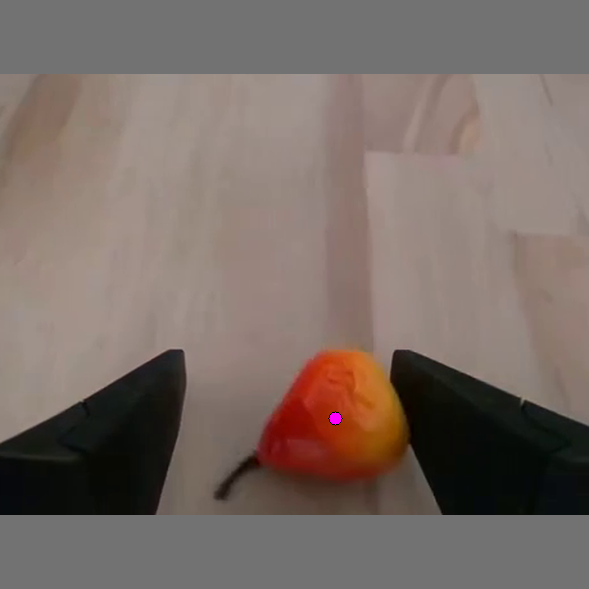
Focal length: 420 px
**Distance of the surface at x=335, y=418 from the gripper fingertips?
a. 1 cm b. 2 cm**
b.

